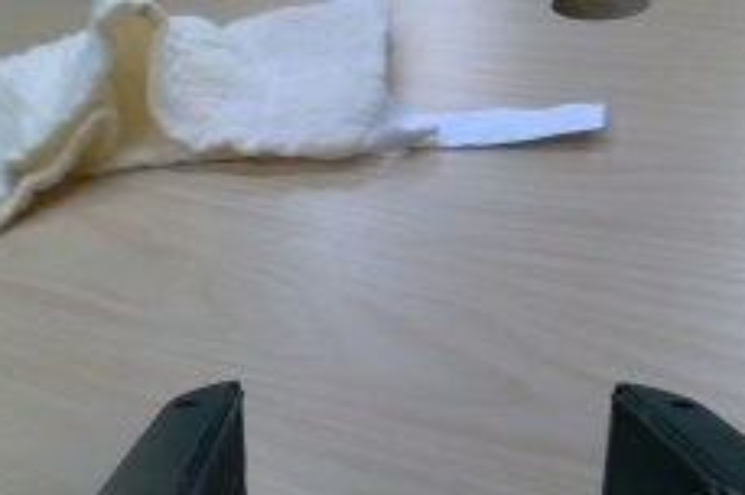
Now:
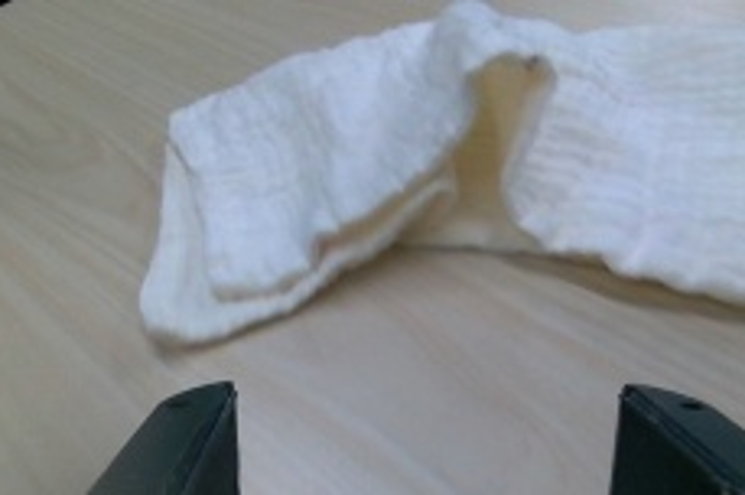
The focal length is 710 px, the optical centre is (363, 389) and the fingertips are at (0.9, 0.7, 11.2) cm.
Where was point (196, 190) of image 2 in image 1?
out of view
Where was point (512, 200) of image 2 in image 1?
[164, 122]
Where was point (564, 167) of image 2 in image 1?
[207, 102]
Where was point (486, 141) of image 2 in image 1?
[136, 83]
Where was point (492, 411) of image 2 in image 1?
[158, 255]
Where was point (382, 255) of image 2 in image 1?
[68, 178]
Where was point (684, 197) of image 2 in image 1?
[289, 102]
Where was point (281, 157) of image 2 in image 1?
out of view
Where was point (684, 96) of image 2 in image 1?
[294, 49]
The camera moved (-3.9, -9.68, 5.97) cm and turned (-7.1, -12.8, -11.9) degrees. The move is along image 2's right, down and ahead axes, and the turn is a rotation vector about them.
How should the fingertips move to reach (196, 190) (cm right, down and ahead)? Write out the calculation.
Same point in image 1: out of view, so can't triangulate
Depth ≈ 27.8 cm
Right of the camera = (x - centre x) · depth / focal length = (196 - 363) · 27.8 / 710 = -6.5 cm
Down from the camera = (y - centre y) · depth / focal length = (190 - 389) · 27.8 / 710 = -7.8 cm
From the fingertips = (right, down, depth) - fingertips = (-6.5, -7.8, 27.8) - (0.9, 0.7, 11.2) = (-7.4, -8.5, 16.6) cm
If I closed now, would that point be between the fingertips? no
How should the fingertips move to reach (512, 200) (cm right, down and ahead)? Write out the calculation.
Same point in image 1: (164, 122)
Lens distortion: small
Without the rotation = (164, 122) rotated by (7.1, 12.8, 11.9) degrees = (390, 5)
Disparity in y = 5 - 200 = -195 px
Pixels from centre = 5 - 389 = -384 px
Depth = (focal length · move down - pixels from centre · move ahead) / disparity = (710 · (-9.68) - (-384) · 5.97) / (-195) = (-6872.8 - (-2292.48)) / (-195) = -4580.32 / (-195) = 23.5 cm
Right of the camera = (x - centre x) · depth / focal length = (512 - 363) · 23.5 / 710 = 4.9 cm
Down from the camera = (y - centre y) · depth / focal length = (200 - 389) · 23.5 / 710 = -6.3 cm
From the fingertips = (right, down, depth) - fingertips = (4.9, -6.3, 23.5) - (0.9, 0.7, 11.2) = (4.0, -7.0, 12.3) cm
If I closed now, would that point be between the fingertips? no
